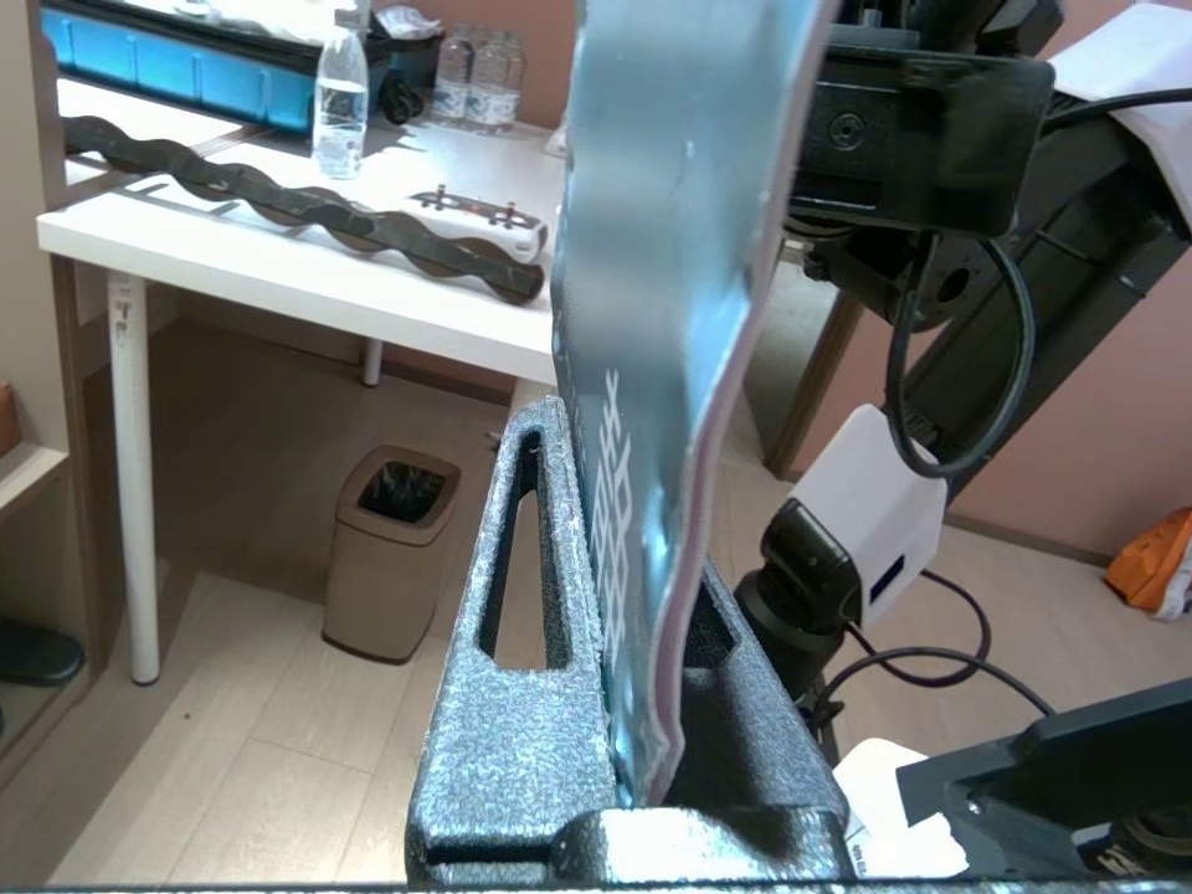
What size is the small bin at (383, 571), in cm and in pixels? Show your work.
True size: about 34.6 cm
Edge pixels: (369, 654), (406, 449)
Size in pixels = sqrt((406 - 369)^2 + (654 - 449)^2) = 208 px
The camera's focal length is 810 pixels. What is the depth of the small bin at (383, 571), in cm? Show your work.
Distance = focal length * true size / size in pixels = 810 * 34.6 / 208 = 134.7 cm
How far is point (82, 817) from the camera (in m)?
1.040
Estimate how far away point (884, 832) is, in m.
0.264
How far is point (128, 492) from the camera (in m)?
1.012
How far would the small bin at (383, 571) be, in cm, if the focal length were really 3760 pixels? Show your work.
Distance = focal length * true size / size in pixels = 3760 * 34.6 / 208 = 625.5 cm
